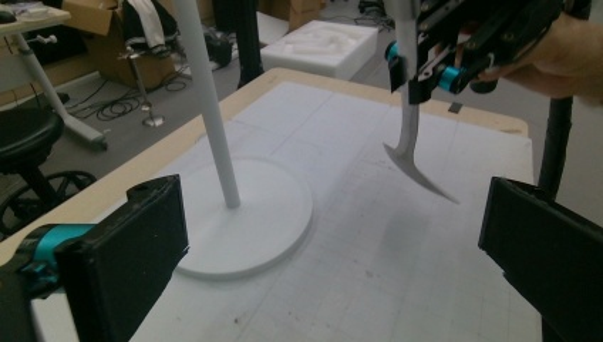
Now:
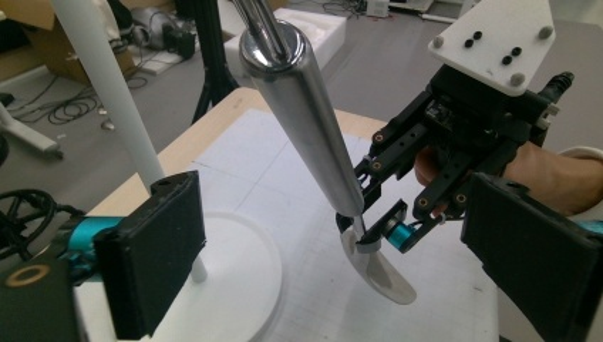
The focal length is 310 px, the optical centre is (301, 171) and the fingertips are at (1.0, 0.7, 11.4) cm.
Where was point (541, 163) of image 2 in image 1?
[586, 29]
